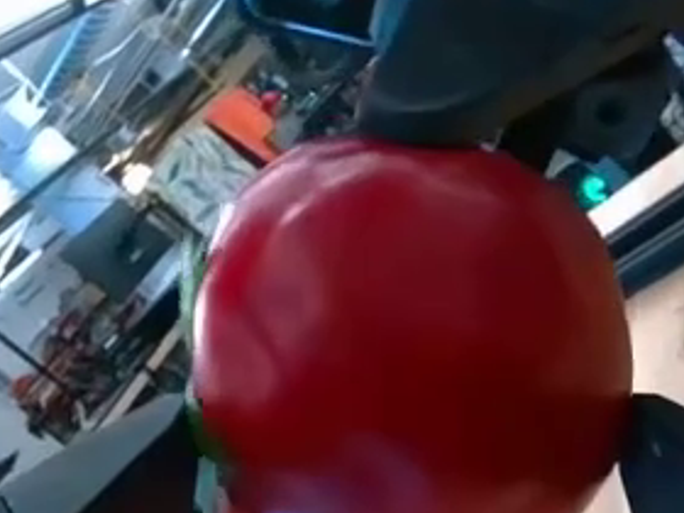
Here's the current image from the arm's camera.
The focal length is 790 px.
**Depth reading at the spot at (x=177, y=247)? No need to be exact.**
4596 millimeters.

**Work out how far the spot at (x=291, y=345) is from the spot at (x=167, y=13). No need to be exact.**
5829 millimeters.

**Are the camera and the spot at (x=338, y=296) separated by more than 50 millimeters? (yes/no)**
Yes.

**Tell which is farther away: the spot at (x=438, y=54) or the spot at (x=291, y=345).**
The spot at (x=438, y=54).

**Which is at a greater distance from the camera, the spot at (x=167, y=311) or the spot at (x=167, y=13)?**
The spot at (x=167, y=13).

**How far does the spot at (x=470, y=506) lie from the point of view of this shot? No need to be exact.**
94 millimeters.

